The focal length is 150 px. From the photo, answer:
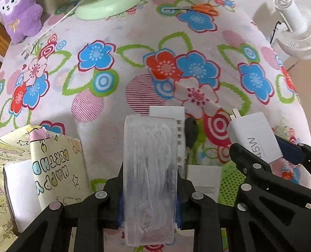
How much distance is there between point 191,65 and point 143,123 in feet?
0.592

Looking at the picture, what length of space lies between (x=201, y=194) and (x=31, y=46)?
0.453 m

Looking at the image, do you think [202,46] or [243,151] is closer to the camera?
[243,151]

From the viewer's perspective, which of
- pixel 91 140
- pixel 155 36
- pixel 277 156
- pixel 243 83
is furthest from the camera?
pixel 155 36

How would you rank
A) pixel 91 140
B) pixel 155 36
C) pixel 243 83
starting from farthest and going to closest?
pixel 155 36 > pixel 243 83 > pixel 91 140

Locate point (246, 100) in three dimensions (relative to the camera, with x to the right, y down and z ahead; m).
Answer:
(0.146, -0.041, 0.213)

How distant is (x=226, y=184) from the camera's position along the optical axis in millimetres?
176

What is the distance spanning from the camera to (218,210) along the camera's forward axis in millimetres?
70

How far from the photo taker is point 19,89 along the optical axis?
0.224 meters

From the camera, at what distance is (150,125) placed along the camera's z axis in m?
0.090

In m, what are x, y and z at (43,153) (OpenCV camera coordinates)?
(-0.097, 0.024, 0.106)

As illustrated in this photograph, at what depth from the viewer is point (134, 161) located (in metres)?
0.085

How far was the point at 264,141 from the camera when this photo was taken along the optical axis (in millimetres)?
125

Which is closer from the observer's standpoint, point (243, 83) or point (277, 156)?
point (277, 156)

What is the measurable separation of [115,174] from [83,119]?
0.090 metres

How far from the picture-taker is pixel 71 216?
6.1 cm

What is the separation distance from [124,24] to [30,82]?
22.9 centimetres

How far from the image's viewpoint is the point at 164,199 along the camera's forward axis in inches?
3.28

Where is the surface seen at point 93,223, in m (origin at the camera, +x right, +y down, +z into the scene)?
(-0.027, 0.044, 0.054)

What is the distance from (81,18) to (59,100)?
8.76 inches

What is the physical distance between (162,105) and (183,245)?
201 mm

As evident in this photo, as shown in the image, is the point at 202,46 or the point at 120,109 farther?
the point at 202,46

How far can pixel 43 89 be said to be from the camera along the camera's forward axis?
22.1cm
